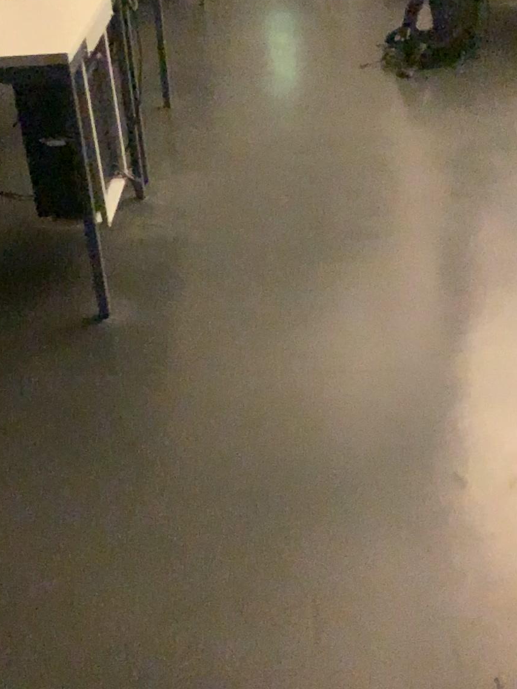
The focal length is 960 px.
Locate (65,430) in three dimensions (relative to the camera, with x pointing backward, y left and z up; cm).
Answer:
(-220, 45, -20)

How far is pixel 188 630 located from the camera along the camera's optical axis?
1.71m

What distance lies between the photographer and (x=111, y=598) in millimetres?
1776

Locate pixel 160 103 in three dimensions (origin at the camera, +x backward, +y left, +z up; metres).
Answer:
(-3.96, 0.41, 1.01)

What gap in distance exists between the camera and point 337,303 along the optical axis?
2610 millimetres

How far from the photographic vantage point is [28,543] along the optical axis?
1.90 m

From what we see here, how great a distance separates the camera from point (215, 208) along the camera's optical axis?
314cm

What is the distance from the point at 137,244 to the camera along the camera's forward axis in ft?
9.76

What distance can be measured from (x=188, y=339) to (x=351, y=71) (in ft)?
6.99

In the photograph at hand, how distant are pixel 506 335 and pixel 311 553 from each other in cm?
89

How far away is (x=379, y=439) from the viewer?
2.13 meters

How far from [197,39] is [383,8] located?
1026 millimetres

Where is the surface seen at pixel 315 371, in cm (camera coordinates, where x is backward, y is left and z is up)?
(-236, -14, -7)

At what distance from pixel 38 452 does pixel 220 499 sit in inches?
17.6

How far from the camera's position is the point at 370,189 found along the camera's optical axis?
10.5 feet

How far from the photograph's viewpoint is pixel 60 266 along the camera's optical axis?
2895mm
